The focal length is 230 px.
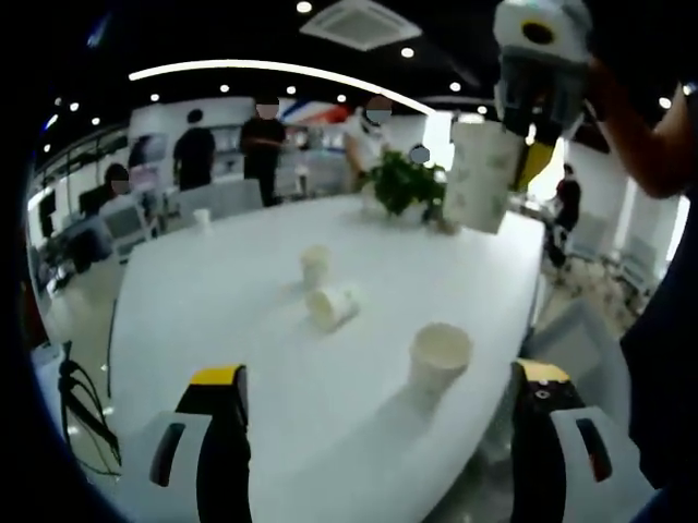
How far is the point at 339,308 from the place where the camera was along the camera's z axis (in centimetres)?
47.0

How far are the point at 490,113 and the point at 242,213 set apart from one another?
6267 mm

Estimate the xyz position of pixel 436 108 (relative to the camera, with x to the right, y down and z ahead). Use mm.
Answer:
(1894, -4657, 5457)

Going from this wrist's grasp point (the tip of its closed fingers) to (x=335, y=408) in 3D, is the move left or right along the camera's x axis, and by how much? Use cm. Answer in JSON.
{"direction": "left", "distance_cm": 5.4}

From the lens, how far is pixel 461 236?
3.665 ft

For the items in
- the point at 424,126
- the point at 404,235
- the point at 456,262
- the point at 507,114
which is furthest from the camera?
the point at 424,126

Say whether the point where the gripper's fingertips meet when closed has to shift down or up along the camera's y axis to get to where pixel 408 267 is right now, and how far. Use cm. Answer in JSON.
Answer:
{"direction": "up", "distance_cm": 5.1}

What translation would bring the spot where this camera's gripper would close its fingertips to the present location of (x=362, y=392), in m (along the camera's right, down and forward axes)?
(-0.013, 0.156, 0.220)

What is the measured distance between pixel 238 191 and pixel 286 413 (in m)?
1.267

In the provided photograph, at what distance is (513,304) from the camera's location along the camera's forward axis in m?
0.598

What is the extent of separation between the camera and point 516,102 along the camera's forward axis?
5.63 inches

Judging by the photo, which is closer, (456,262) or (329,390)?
(329,390)

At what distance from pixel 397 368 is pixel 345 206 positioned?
4.062ft

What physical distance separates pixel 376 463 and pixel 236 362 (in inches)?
11.95

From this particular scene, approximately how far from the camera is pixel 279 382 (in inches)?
13.40

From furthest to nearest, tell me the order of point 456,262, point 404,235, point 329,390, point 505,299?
1. point 404,235
2. point 456,262
3. point 505,299
4. point 329,390

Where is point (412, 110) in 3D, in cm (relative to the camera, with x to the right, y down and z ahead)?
(127.6, -491.3, 600.4)

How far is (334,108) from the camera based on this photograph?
19.877 ft

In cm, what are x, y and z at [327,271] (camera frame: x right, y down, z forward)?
(-12.8, 1.2, 66.7)

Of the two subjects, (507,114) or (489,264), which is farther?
(489,264)

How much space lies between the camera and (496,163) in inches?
6.83

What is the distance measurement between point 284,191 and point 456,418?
3.910 meters

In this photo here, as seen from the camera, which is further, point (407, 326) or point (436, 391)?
point (407, 326)

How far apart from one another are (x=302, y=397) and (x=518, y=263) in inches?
38.66

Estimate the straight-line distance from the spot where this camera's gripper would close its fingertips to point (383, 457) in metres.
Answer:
0.242

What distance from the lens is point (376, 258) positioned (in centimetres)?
80.0

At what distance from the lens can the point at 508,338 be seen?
18.51 inches
